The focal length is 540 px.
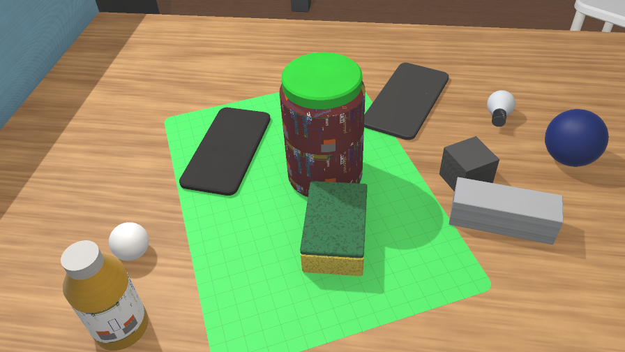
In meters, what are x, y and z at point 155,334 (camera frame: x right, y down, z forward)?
(-0.148, 0.150, 0.508)

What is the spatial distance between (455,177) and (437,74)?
0.217 meters

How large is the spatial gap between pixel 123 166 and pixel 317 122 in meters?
0.282

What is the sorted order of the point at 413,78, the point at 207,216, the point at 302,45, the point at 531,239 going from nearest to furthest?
the point at 531,239 < the point at 207,216 < the point at 413,78 < the point at 302,45

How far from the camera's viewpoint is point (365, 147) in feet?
2.220

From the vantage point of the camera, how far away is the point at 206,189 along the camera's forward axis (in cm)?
62.8

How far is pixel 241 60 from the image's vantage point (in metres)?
0.826

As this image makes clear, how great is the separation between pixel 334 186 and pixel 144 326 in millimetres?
236

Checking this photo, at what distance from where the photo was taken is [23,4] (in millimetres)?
768

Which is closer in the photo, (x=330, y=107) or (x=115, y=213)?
(x=330, y=107)

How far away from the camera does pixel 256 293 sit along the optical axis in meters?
0.534

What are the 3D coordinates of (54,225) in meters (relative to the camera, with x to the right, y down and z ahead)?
(-0.292, 0.056, 0.608)

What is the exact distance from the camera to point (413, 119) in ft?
2.293

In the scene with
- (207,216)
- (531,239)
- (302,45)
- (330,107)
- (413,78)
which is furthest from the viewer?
(302,45)

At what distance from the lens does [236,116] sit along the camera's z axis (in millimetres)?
717

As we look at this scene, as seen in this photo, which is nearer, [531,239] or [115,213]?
[531,239]

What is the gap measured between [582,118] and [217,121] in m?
0.442

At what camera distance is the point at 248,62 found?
821 millimetres

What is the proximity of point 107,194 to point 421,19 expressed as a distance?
2056 mm

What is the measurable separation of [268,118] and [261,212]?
157 mm

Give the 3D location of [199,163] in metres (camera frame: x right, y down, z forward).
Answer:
(-0.137, -0.015, 0.657)

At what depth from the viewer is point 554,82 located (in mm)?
754
